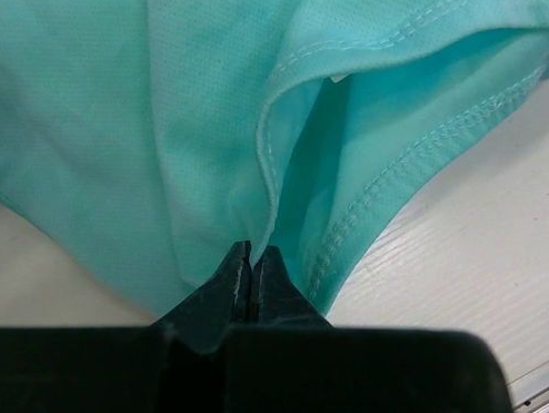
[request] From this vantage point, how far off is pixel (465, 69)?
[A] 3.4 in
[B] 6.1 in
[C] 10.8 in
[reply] [B]
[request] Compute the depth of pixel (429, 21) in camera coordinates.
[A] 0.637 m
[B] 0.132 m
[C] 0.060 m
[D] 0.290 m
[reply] [B]
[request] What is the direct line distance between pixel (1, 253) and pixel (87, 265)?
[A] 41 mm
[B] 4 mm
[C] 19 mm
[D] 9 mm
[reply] [A]
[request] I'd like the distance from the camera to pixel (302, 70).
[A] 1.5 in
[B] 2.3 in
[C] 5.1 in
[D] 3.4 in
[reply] [C]
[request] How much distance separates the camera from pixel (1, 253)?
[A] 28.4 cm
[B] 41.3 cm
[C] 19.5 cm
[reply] [C]
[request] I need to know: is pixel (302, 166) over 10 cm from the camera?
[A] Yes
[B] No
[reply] [A]
